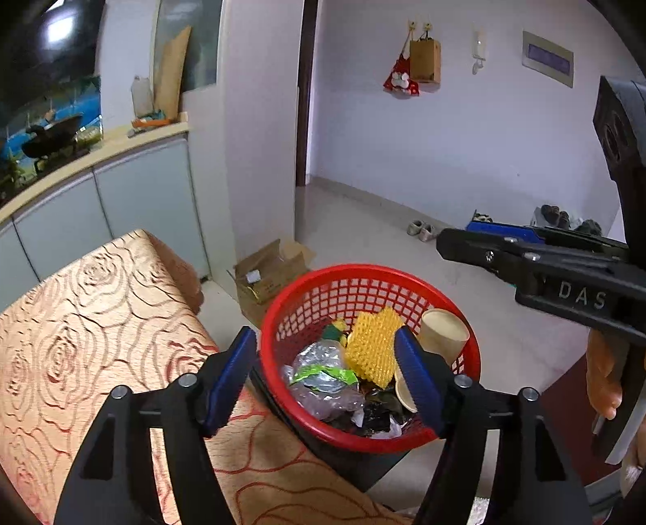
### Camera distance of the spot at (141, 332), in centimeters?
It's roughly 18.1 cm from the lens.

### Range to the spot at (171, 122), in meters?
Roughly 0.726 m.

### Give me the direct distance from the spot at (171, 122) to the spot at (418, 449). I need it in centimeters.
Best guess: 146.9 cm.

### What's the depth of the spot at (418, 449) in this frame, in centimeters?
I'd say 62.1 cm.

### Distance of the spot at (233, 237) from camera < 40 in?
Yes

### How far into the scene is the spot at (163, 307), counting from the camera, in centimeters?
About 20.7 cm.

